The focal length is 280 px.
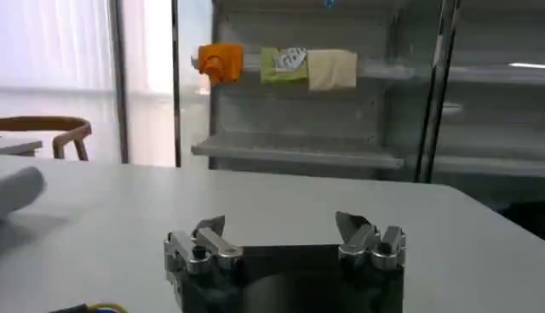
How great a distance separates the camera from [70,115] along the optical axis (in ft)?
6.30

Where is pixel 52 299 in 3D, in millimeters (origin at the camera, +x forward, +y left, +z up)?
(250, 200, -123)

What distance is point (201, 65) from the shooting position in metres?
1.15

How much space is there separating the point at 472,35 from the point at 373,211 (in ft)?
4.38

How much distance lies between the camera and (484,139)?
148.0 cm

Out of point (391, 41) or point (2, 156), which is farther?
point (391, 41)

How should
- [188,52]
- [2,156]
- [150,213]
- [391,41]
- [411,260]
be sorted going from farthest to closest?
[391,41]
[188,52]
[2,156]
[150,213]
[411,260]

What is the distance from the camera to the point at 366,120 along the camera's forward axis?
4.920 feet

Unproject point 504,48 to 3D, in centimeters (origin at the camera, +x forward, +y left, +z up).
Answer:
(134.1, -110.0, 54.8)

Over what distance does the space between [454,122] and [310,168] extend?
31.25 inches

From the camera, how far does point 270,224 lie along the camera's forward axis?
41.6 cm

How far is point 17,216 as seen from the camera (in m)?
0.40

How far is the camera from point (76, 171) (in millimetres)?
612

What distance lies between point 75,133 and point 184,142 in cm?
77.5

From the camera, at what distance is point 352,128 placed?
1515mm

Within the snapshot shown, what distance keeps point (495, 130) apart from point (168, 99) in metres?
1.90

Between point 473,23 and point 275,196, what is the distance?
1.40 metres

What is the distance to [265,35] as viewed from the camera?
1.48 metres

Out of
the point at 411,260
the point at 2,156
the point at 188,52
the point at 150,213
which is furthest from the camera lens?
the point at 188,52

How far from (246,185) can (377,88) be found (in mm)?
1139

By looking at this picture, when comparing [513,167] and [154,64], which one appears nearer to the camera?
[513,167]

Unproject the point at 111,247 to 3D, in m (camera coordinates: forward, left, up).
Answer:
(0.336, 0.197, -0.102)

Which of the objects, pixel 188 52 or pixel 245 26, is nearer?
pixel 188 52
